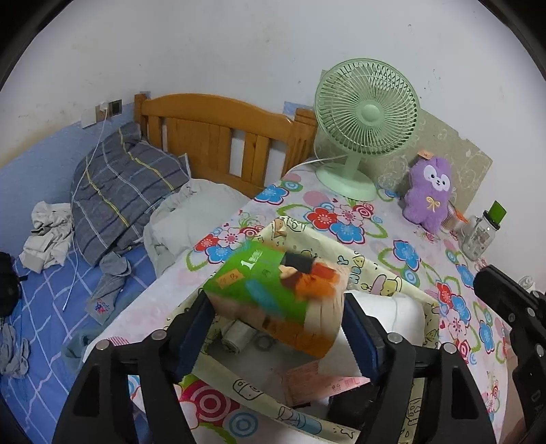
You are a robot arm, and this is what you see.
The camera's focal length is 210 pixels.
Q: Could you tell me how far apart the point at (262,87) and the point at (232,162) really are?
(1) 0.317 m
(2) 0.171 m
A: (1) 0.317 m
Q: Could you tell me how far apart the point at (260,379) and the point at (223,383) really are?
(1) 0.048 m
(2) 0.098 m
A: (2) 0.098 m
Q: Could you tell me how far apart the point at (346,387) and the point at (298,245) really are?
(1) 0.147 m
(2) 0.219 m
A: (1) 0.147 m
Q: Report the depth value at the point at (232,162).
(1) 0.778 m
(2) 1.100 m
A: (1) 0.778 m
Q: Let me know the depth of the point at (298,245).
(1) 0.212 m
(2) 0.368 m
A: (1) 0.212 m
